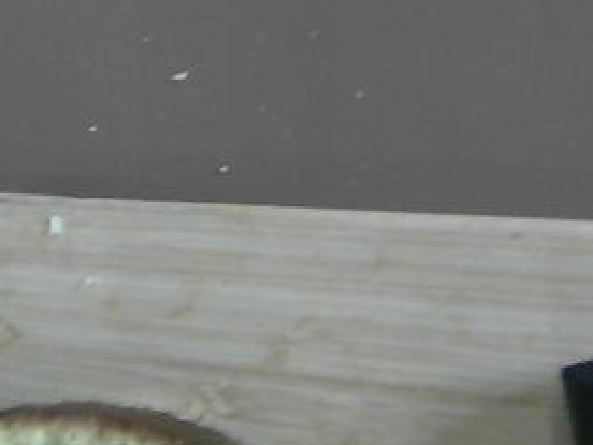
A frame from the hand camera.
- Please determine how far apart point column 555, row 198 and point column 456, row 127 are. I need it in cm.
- 2.9 cm
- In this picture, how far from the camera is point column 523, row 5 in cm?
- 23.4 cm
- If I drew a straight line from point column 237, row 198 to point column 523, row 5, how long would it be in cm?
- 8.8 cm
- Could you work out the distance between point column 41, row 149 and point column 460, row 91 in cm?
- 11.8 cm
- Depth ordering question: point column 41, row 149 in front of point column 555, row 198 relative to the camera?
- no
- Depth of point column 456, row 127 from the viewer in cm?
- 23.9 cm
